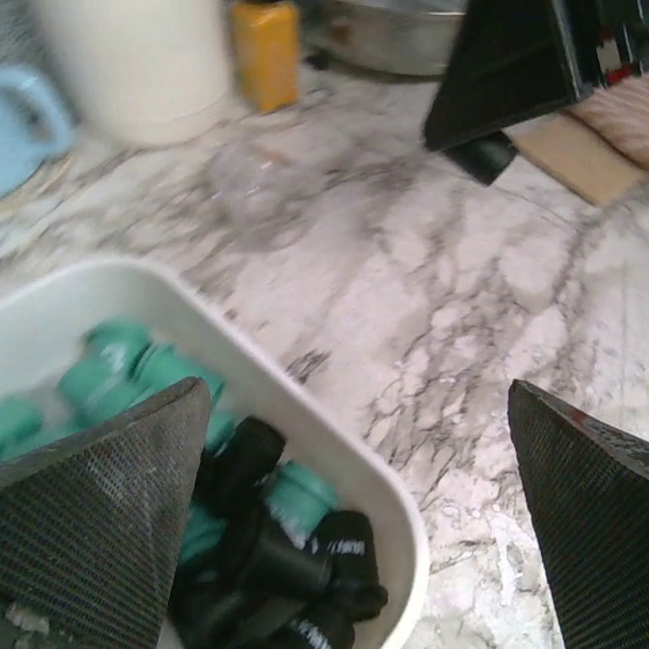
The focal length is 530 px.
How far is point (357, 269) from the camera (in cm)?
37.7
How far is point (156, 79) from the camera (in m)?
0.392
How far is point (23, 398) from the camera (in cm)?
28.0
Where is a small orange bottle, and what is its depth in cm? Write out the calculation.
Location: (264, 26)
Endpoints: (237, 57), (298, 54)
Apparent span = sqrt((298 - 237)^2 + (57 - 54)^2) = 61 px
Real span ≈ 5.1 cm
Depth = focal length * real span / apparent span = 530 * 5.1 / 61 = 44.3 cm
